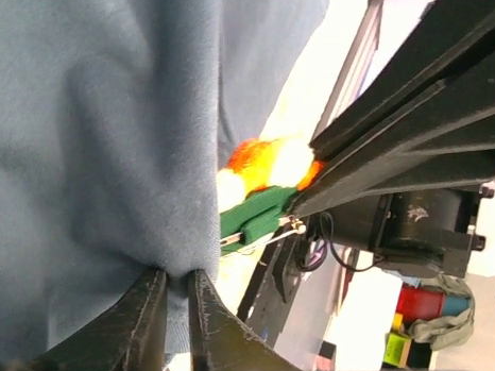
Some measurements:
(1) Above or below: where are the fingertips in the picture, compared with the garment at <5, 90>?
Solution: The fingertips appear below the garment at <5, 90> in the picture.
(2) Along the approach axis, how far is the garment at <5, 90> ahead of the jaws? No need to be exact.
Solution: 1 centimeter ahead.
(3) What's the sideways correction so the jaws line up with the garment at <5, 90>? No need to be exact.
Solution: Just about 4 centimeters to the left.
